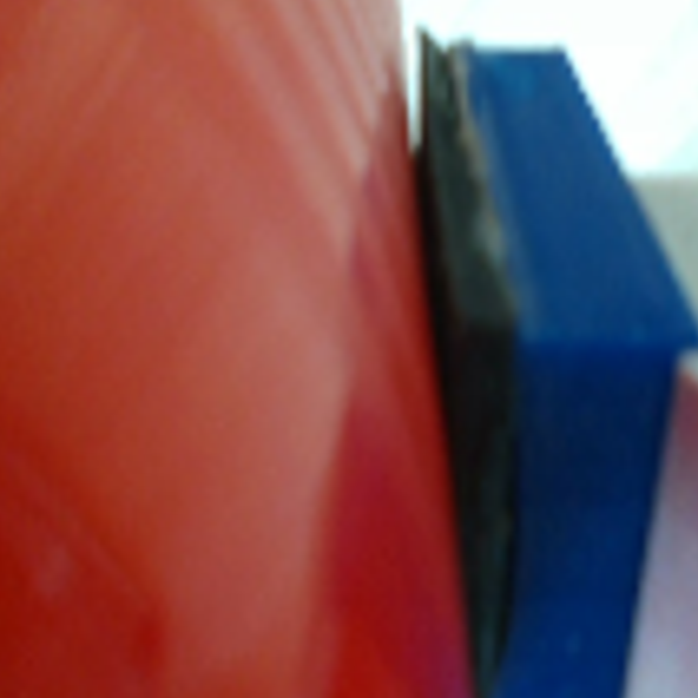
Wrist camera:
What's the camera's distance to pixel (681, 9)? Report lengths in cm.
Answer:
Somewhere near 22.4 cm.
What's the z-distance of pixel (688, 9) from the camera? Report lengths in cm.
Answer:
22.4 cm.
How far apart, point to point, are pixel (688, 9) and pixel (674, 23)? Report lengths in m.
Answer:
0.004 m
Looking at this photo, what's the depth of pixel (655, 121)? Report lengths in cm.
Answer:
Roughly 23.7 cm.
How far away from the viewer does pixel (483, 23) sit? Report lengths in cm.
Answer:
Approximately 22.6 cm.
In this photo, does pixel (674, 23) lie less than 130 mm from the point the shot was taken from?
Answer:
No
